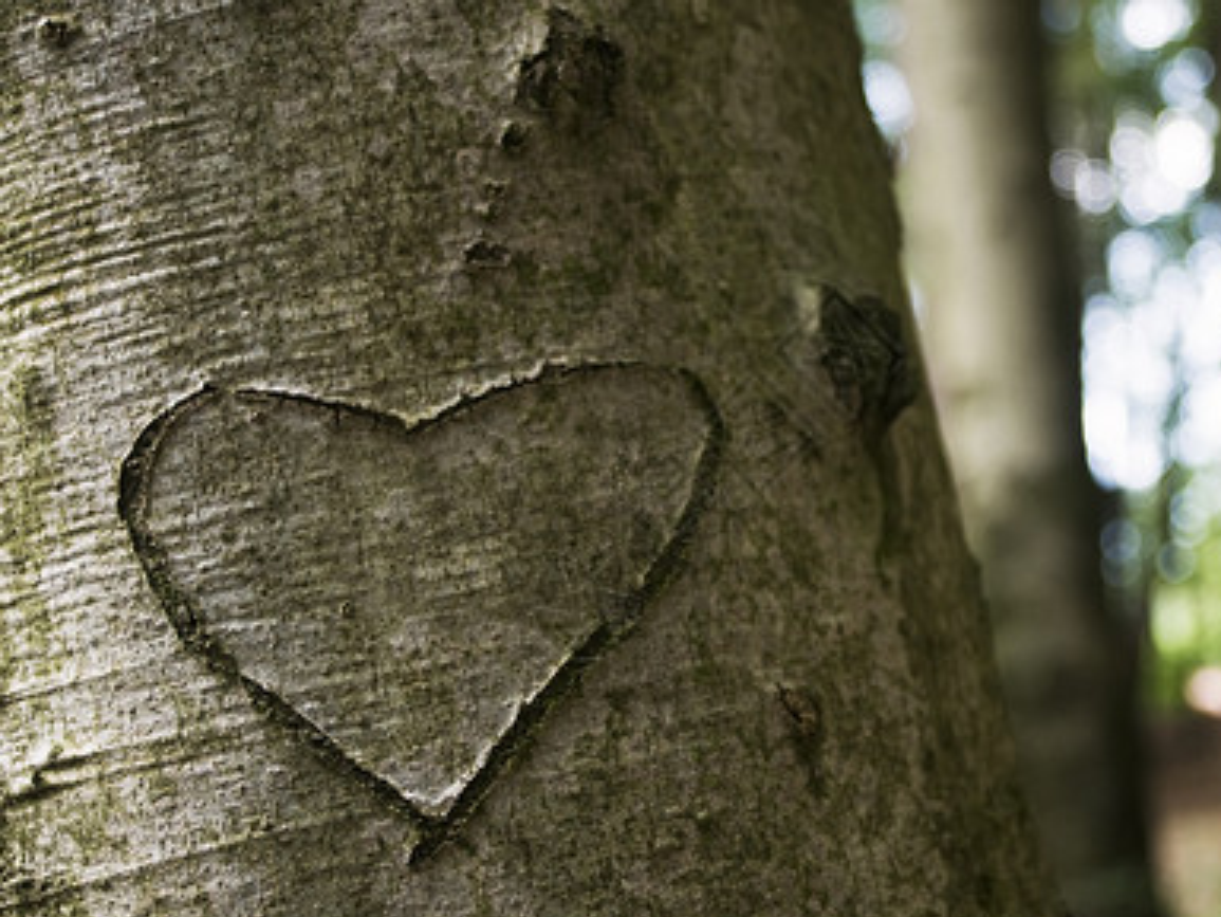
1. Determine the physical width of the carved heart at (420, 556). Measure in meters.
0.170 meters.
2. Depth estimate for the carved heart at (420, 556), please. Measure in meters.
0.710 meters.
